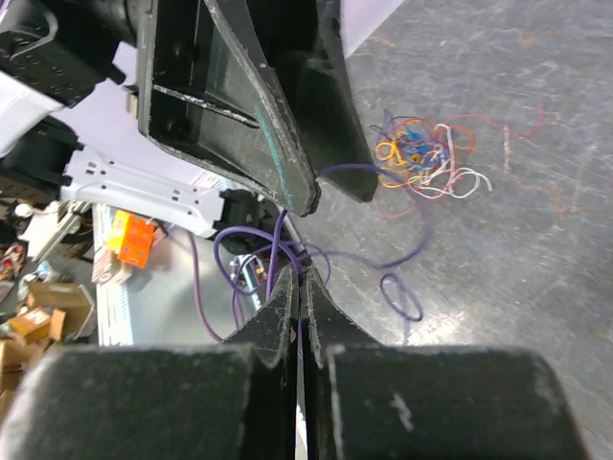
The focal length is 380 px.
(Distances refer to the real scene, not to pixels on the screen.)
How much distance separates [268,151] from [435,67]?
21.68 inches

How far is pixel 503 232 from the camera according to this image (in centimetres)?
44.7

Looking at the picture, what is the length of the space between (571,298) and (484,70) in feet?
1.109

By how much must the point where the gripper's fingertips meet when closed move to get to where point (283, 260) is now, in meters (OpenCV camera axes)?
(-0.033, 0.032, 0.492)

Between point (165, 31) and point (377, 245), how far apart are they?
44.4 centimetres

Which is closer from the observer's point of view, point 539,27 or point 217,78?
point 217,78

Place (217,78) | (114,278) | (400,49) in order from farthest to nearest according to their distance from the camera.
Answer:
(114,278) > (400,49) > (217,78)

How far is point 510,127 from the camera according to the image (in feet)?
1.587

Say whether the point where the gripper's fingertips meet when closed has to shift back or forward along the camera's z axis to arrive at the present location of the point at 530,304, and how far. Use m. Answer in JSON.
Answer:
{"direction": "forward", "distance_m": 0.256}

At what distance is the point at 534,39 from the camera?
1.657 ft

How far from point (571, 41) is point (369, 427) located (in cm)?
61.1

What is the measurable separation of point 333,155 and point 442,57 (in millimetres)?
524

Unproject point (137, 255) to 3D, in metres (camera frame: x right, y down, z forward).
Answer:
(-0.390, 0.058, 0.868)

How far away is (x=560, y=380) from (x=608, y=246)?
45.5cm

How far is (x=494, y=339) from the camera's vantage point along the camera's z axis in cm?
41.4

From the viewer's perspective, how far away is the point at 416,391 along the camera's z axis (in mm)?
32

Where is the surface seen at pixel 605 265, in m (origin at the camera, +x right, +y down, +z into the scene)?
(0.307, 0.036, 0.378)

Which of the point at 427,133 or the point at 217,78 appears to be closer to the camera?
the point at 217,78

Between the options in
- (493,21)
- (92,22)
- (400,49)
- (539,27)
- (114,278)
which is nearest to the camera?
(92,22)

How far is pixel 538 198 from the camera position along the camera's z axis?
0.436m

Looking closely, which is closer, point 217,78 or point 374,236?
point 217,78

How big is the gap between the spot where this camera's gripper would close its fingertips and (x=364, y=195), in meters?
0.047

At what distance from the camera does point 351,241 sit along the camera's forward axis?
573 mm

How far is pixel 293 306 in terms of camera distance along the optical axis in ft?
0.378

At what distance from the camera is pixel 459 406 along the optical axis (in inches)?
1.22

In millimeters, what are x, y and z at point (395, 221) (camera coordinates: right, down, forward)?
(130, -12, 538)

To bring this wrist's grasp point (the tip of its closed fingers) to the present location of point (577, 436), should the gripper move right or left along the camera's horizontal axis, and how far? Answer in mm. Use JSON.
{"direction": "right", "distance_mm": 25}
